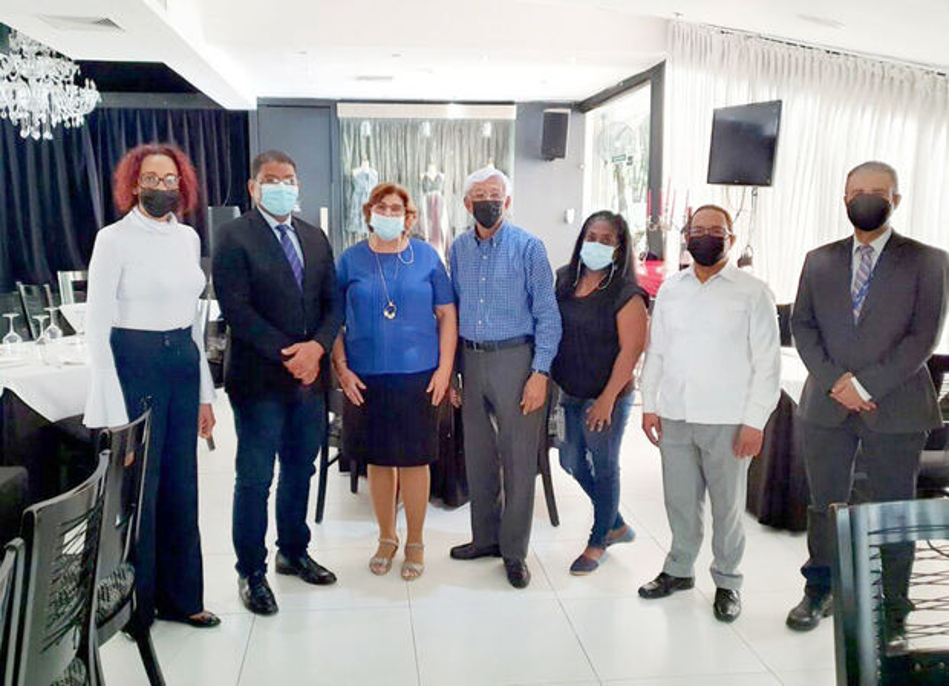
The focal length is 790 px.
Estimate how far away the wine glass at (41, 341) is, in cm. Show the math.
Edges: (40, 314), (41, 363)
Actual size: about 22.7 cm
Size in the image = sqrt((41 - 40)^2 + (363 - 314)^2) = 49 px
Depth = focal length * actual size / size in the image = 790 * 22.7 / 49 = 366.0 cm
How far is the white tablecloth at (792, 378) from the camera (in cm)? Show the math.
Edges: (794, 348), (794, 402)
Actual size: about 22.1 cm
Size in the image = 402 - 348 = 54 px
Depth = focal length * actual size / size in the image = 790 * 22.1 / 54 = 323.3 cm
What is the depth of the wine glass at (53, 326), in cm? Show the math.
Edges: (48, 307), (55, 340)
Actual size: about 16.4 cm
Size in the image = sqrt((55 - 48)^2 + (340 - 307)^2) = 34 px
Depth = focal length * actual size / size in the image = 790 * 16.4 / 34 = 381.1 cm
